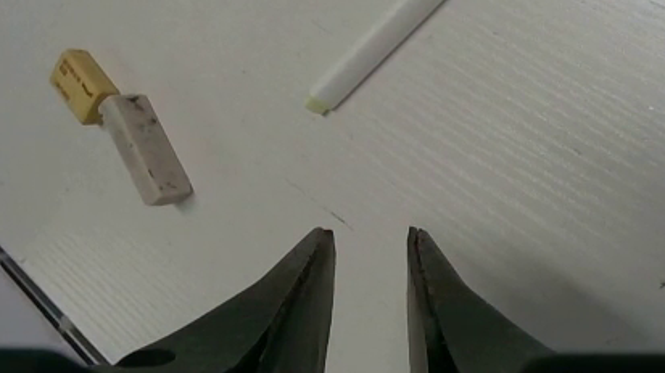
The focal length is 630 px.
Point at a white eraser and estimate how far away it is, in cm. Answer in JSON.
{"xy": [129, 116], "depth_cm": 28.8}
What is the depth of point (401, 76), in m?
0.24
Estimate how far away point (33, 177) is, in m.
0.35
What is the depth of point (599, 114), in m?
0.20
